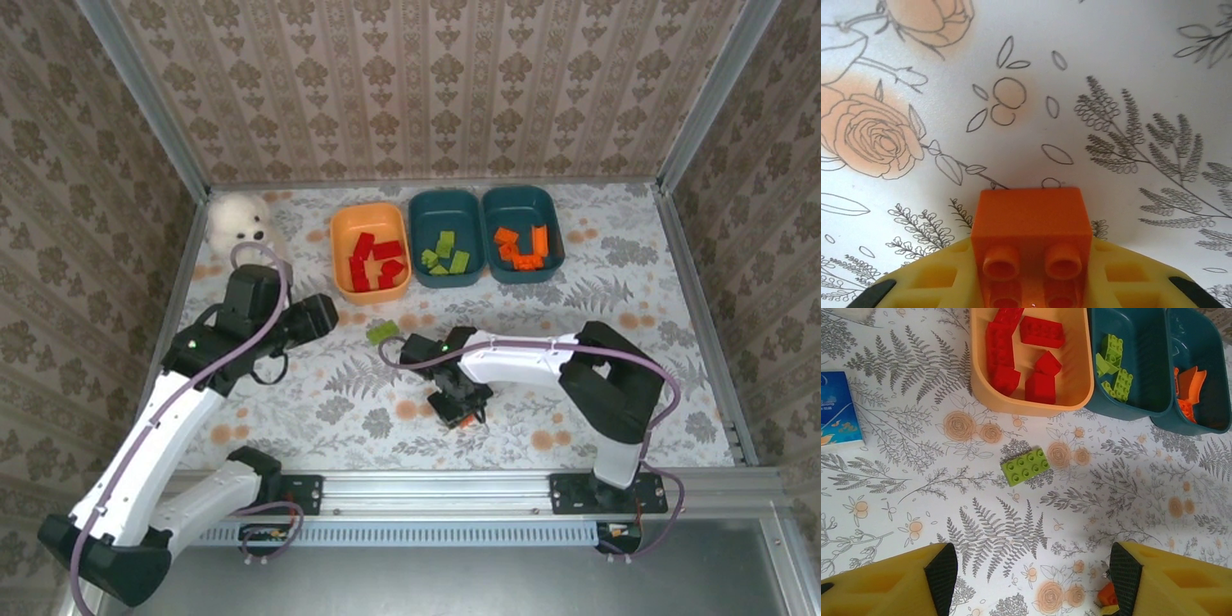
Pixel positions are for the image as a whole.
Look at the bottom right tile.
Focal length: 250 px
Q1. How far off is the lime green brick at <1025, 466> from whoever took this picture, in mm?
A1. 334 millimeters.

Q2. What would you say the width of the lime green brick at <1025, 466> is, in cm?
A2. Looks like 3.3 centimeters.

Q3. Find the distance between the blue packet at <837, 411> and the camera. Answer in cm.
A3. Roughly 24.0 centimeters from the viewpoint.

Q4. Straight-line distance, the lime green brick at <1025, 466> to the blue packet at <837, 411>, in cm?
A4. That's roughly 21.1 centimeters.

